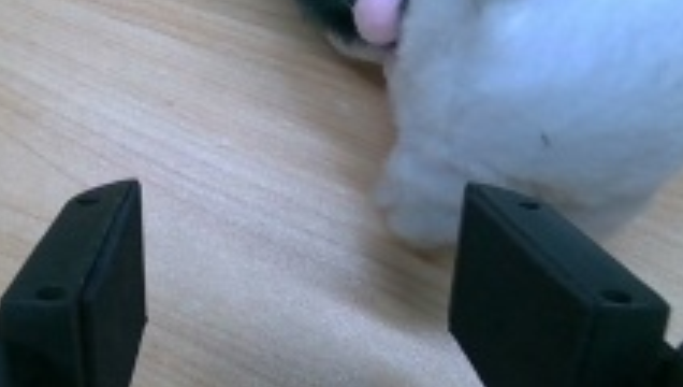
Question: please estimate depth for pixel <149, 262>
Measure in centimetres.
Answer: 13.2

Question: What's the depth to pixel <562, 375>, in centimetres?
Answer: 7.7

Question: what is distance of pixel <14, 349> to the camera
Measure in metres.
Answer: 0.066

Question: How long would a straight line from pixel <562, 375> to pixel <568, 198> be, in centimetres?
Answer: 4.3

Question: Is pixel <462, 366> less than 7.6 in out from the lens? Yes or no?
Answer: yes

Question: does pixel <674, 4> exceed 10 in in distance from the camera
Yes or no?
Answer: no

